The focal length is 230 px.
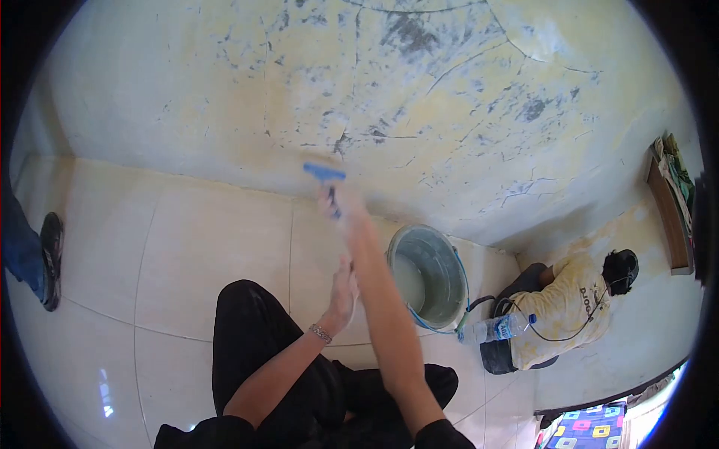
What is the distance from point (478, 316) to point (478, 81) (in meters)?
0.862

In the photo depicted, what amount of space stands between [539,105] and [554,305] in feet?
2.361

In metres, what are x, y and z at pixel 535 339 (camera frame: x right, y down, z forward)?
(0.696, 0.427, 0.617)

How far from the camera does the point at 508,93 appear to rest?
1.102 ft

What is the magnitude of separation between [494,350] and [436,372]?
1.576 feet

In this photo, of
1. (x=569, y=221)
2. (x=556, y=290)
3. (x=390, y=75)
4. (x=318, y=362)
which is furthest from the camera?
(x=569, y=221)

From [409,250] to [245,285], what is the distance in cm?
48.2

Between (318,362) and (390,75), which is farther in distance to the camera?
(318,362)

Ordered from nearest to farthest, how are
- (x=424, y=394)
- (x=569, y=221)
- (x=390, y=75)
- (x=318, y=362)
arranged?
1. (x=424, y=394)
2. (x=390, y=75)
3. (x=318, y=362)
4. (x=569, y=221)

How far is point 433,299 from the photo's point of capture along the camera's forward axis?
25.57 inches

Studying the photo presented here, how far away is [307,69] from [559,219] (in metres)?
1.233

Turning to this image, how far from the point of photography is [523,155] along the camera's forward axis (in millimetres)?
501

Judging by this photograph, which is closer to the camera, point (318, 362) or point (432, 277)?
point (318, 362)

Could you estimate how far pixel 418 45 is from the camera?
0.894ft

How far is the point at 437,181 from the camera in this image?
24.64 inches

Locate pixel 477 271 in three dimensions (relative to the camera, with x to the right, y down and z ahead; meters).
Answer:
(0.590, 0.203, 1.003)

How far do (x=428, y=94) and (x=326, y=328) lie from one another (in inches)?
17.74

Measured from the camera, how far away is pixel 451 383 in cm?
44.9

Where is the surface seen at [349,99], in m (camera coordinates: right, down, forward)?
(-0.013, -0.243, 0.380)

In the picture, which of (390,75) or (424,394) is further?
(390,75)

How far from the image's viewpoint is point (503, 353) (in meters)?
0.706

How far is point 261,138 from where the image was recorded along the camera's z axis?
0.443 meters

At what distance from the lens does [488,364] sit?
2.429 feet
